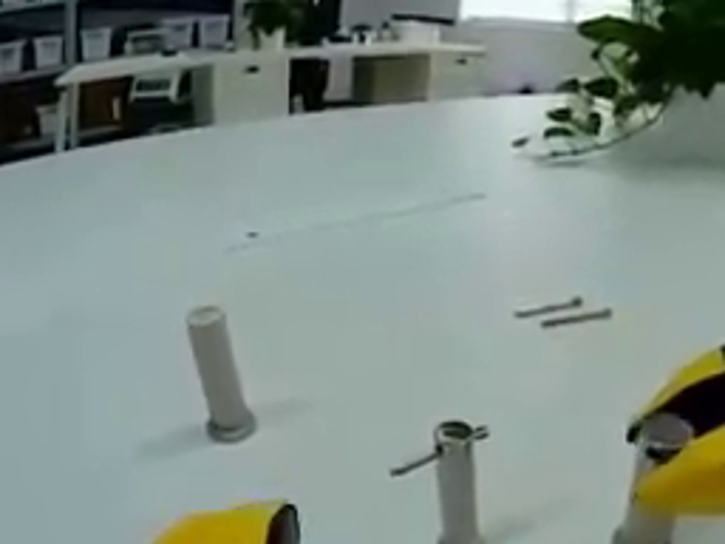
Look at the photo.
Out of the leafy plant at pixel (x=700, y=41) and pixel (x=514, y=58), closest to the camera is the leafy plant at pixel (x=700, y=41).
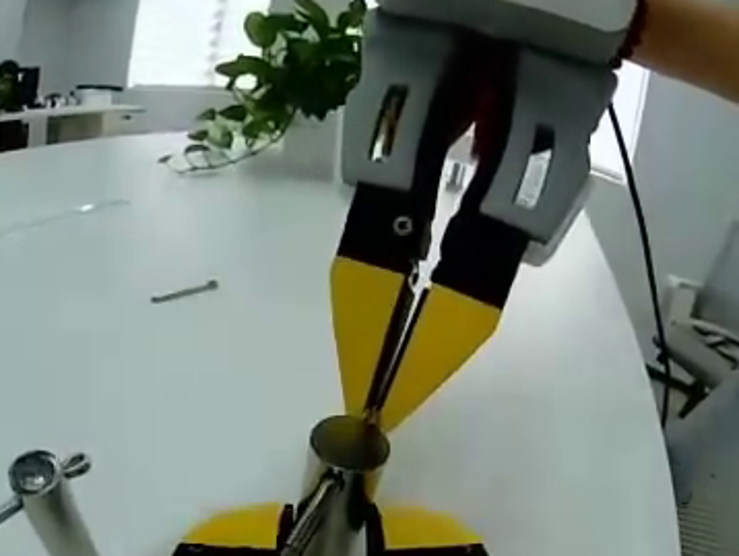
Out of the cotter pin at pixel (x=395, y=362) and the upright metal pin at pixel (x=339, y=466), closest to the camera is the upright metal pin.
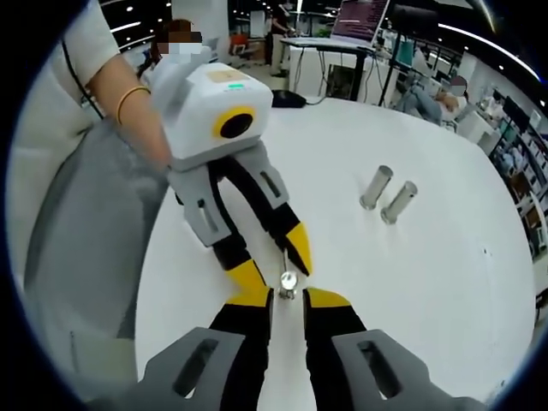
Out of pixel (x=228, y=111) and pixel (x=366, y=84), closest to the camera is pixel (x=228, y=111).
